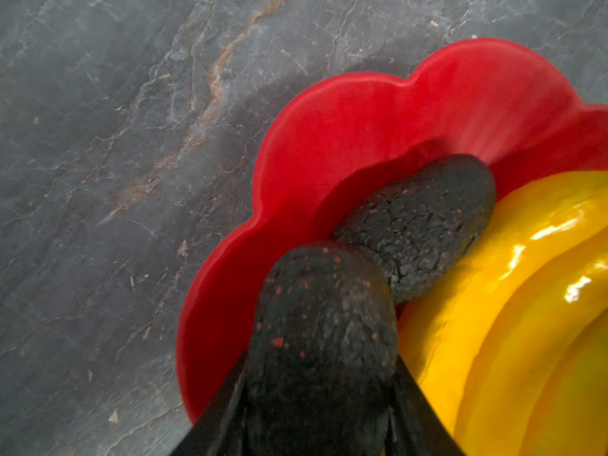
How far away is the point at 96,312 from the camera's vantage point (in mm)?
145

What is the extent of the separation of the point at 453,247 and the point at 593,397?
3.78 inches

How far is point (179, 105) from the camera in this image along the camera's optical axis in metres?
0.154

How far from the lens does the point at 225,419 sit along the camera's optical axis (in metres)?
0.065

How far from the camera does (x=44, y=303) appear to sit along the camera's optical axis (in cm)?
14.3

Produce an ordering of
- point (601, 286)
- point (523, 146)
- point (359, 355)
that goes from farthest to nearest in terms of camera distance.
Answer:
point (523, 146), point (601, 286), point (359, 355)

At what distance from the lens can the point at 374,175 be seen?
140 mm

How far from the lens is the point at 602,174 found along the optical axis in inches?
4.10

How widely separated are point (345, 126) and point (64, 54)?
16.9cm

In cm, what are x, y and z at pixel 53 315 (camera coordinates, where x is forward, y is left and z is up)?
(14.3, 13.4, -4.4)

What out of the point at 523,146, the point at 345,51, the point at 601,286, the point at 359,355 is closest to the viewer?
the point at 359,355

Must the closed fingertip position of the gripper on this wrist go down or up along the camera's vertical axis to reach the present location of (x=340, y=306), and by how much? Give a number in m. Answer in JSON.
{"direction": "up", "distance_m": 0.028}

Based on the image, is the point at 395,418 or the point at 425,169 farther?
the point at 425,169

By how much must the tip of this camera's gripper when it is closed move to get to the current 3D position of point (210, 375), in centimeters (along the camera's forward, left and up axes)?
(0.5, 3.8, -0.4)

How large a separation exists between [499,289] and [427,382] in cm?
5.3

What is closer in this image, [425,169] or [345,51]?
[425,169]

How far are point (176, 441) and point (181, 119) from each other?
0.555 feet

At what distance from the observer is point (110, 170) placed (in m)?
0.149

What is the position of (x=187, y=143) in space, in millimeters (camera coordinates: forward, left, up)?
(153, 69, 47)

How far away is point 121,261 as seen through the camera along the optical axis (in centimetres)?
14.7

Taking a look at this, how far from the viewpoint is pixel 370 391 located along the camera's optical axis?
7.0 centimetres

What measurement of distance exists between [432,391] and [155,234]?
6.29 inches

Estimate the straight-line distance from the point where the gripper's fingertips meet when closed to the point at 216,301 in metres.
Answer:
0.044

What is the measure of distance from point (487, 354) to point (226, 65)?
0.205 m

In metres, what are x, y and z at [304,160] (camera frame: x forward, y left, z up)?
(0.117, -0.001, 0.029)

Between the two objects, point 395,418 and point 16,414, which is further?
point 16,414

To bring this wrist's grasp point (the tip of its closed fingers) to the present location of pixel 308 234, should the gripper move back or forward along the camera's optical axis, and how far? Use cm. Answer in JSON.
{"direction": "forward", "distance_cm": 3.6}
